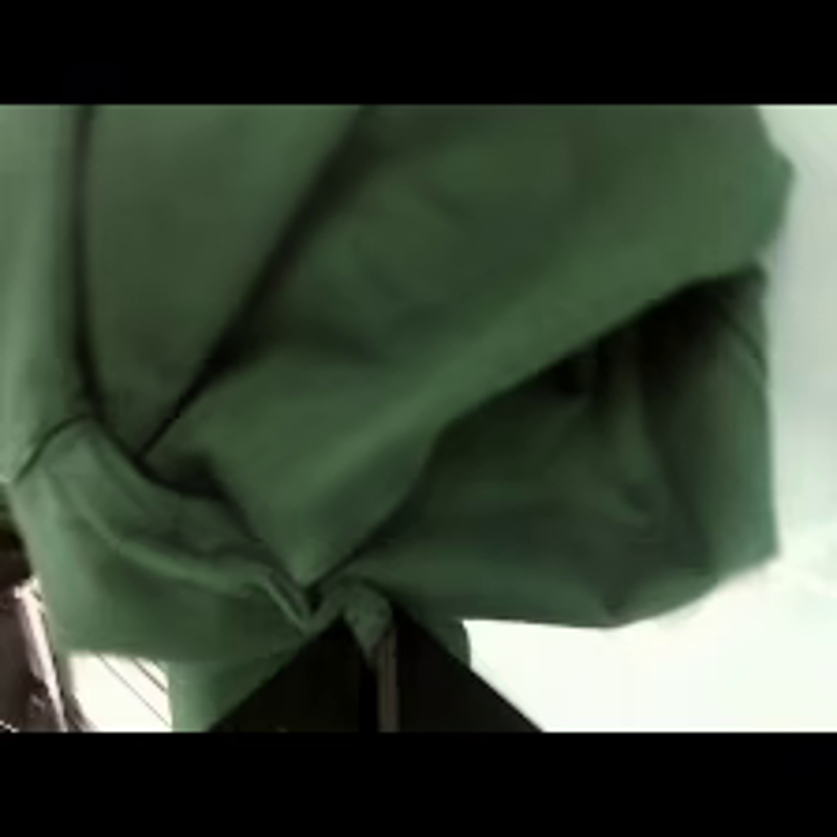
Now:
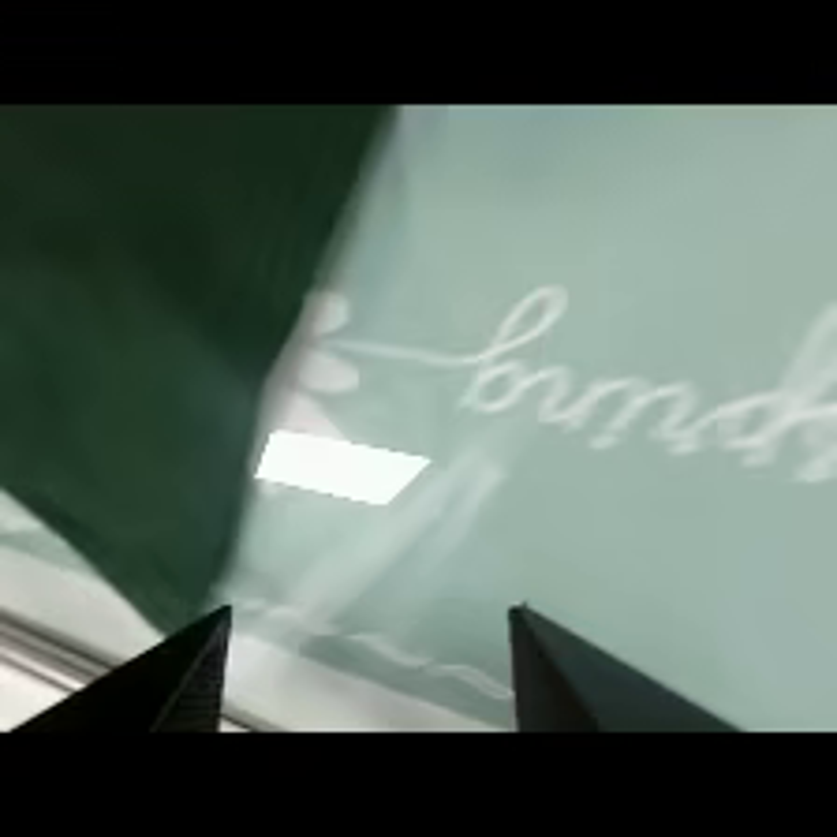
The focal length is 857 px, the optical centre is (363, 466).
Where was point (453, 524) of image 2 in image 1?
out of view
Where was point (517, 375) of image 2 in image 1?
out of view
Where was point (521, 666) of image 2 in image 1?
on the gripper
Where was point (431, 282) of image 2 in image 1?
out of view
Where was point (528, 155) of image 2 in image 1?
out of view
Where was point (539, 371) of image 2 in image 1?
out of view
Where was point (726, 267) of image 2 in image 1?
out of view
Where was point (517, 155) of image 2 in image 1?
out of view
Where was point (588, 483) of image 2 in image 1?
out of view
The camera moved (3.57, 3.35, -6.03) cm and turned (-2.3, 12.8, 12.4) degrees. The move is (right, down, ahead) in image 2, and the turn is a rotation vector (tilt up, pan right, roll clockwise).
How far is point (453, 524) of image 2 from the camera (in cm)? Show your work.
Same point in image 1: out of view, so can't triangulate
Estimated depth: about 26.3 cm
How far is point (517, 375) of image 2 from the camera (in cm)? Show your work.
Same point in image 1: out of view, so can't triangulate
Estimated depth: about 22.6 cm
